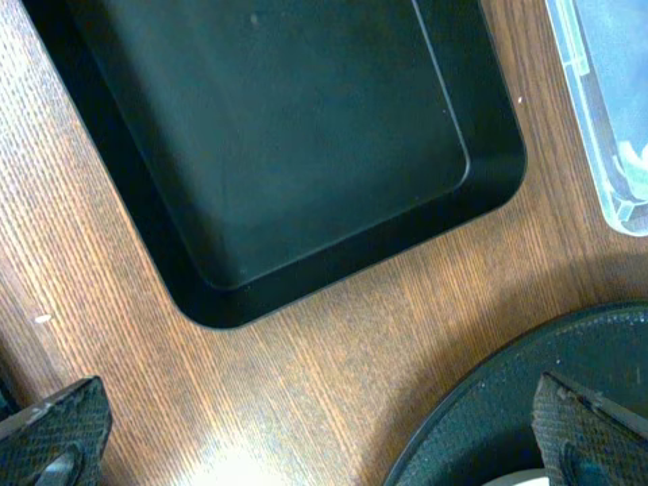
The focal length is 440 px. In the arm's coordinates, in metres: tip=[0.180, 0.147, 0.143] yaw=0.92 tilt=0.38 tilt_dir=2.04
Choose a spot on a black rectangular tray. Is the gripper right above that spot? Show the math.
Black rectangular tray: at (301, 120)
Spot straight below the gripper: (277, 274)
Gap right in the image ≈ 0.013 m
Gap up in the image ≈ 0.083 m
Image right, in the arm's axes = (cos(yaw), sin(yaw)) = (cos(0.92), sin(0.92)) = (0.606, 0.796)
Image up, in the arm's axes = (-sin(yaw), cos(yaw)) = (-0.796, 0.606)
Move = gap right × image right + gap up × image up = 0.013 × (0.606, 0.796) + 0.083 × (-0.796, 0.606) = (-0.058, 0.061) m
Goal = tip + move = (0.180, 0.147) + (-0.058, 0.061) = (0.122, 0.208) m
Distance to move = √((-0.058)² + 0.061²) = 0.084 m
Lined up (within 0.02 m)? 0.084 ≥ 0.02, so no
